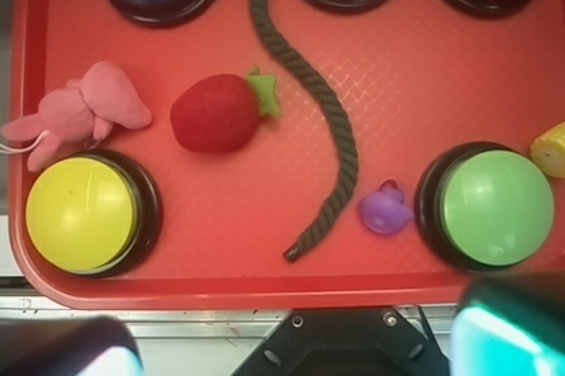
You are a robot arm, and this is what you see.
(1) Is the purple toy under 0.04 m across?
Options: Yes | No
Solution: Yes
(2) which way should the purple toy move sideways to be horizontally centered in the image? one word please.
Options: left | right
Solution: left
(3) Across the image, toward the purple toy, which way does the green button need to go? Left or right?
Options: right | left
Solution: left
